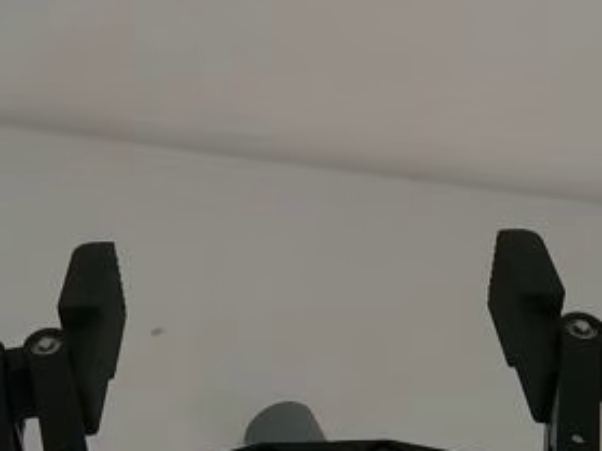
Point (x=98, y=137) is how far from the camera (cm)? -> I'd say 48.4 centimetres.
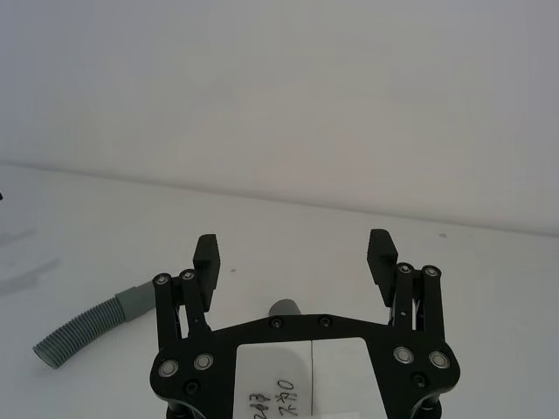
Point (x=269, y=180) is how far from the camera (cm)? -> I'd say 46.2 centimetres.
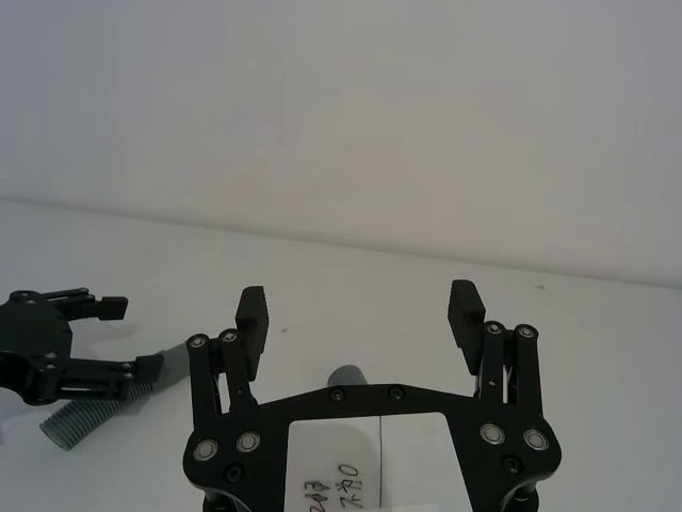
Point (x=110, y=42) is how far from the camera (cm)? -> I'd say 39.1 centimetres.
